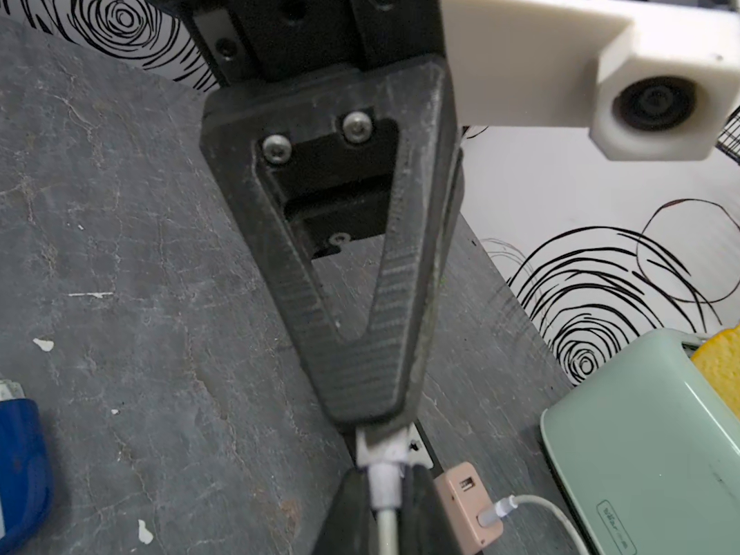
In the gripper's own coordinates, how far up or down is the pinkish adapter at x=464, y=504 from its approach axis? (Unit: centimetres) It's 16.5 cm down.
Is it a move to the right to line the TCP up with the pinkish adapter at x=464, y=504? yes
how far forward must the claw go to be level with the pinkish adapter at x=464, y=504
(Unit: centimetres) Close to 10.8 cm.
